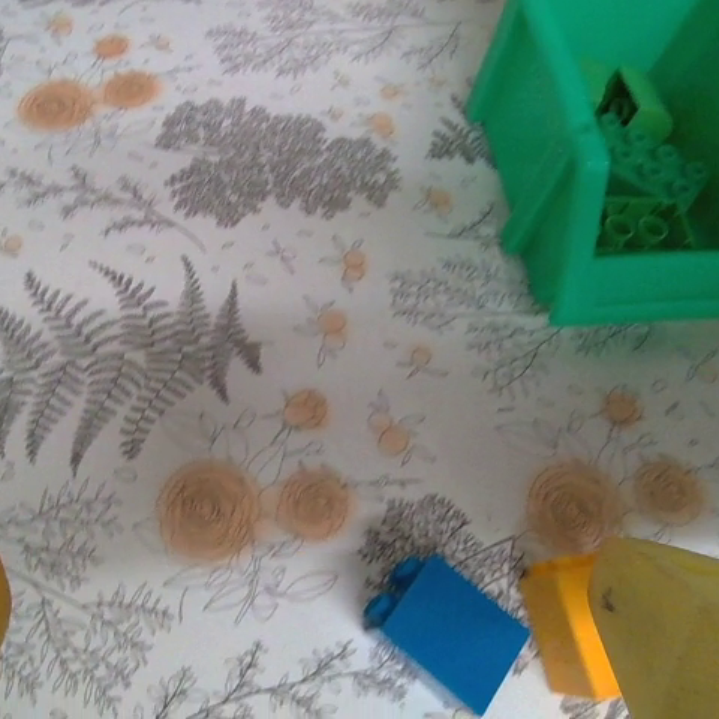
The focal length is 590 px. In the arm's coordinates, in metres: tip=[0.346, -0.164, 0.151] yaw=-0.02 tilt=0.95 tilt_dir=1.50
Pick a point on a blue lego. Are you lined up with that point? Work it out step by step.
Blue lego: pixel (447, 629)
Where the gripper would land, going straight down: (270, 631)
Offset right in the image ≈ 0.055 m
Offset up in the image ≈ -0.002 m
Image right, in the arm's axes = (cos(yaw), sin(yaw)) = (cos(-0.02), sin(-0.02)) = (1.000, -0.020)
Image up, in the arm's axes = (-sin(yaw), cos(yaw)) = (0.020, 1.000)
Move = offset right × image right + offset up × image up = 0.055 × (1.000, -0.020) + (-0.002) × (0.020, 1.000) = (0.055, -0.003) m
New position = tip + move = (0.346, -0.164) + (0.055, -0.003) = (0.401, -0.167) m
Distance to move = √(0.055² + (-0.003)²) = 0.055 m
Lined up (within 0.02 m)? 0.055 ≥ 0.02, so no
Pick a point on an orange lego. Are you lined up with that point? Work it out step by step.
Orange lego: pixel (556, 626)
Where the gripper would land, going straight down: (270, 631)
Offset right in the image ≈ 0.096 m
Offset up in the image ≈ -0.001 m
Image right, in the arm's axes = (cos(yaw), sin(yaw)) = (cos(-0.02), sin(-0.02)) = (1.000, -0.020)
Image up, in the arm's axes = (-sin(yaw), cos(yaw)) = (0.020, 1.000)
Move = offset right × image right + offset up × image up = 0.096 × (1.000, -0.020) + (-0.001) × (0.020, 1.000) = (0.096, -0.003) m
New position = tip + move = (0.346, -0.164) + (0.096, -0.003) = (0.442, -0.167) m
Distance to move = √(0.096² + (-0.003)²) = 0.096 m
Lined up (within 0.02 m)? 0.096 ≥ 0.02, so no
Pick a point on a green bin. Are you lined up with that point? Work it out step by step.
Green bin: pixel (581, 285)
Where the gripper would land, going straight down: (270, 631)
Offset right in the image ≈ 0.123 m
Offset up in the image ≈ 0.121 m
Image right, in the arm's axes = (cos(yaw), sin(yaw)) = (cos(-0.02), sin(-0.02)) = (1.000, -0.020)
Image up, in the arm's axes = (-sin(yaw), cos(yaw)) = (0.020, 1.000)
Move = offset right × image right + offset up × image up = 0.123 × (1.000, -0.020) + 0.121 × (0.020, 1.000) = (0.125, 0.119) m
New position = tip + move = (0.346, -0.164) + (0.125, 0.119) = (0.471, -0.045) m
Distance to move = √(0.125² + 0.119²) = 0.173 m
Lined up (within 0.02 m)? 0.173 ≥ 0.02, so no
